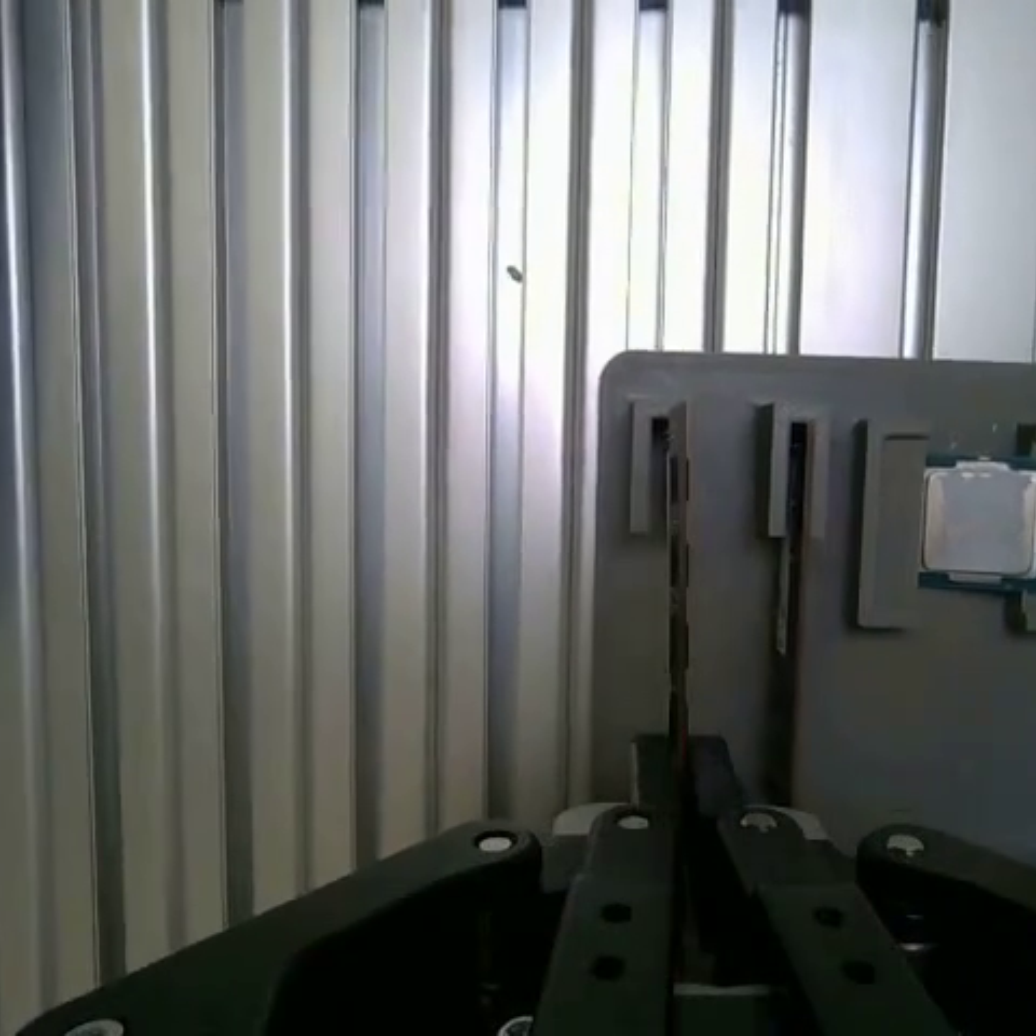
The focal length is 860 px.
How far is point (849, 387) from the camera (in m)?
0.240
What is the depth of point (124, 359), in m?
0.246
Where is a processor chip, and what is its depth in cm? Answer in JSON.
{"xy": [985, 534], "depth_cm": 23.6}
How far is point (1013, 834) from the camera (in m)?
0.252
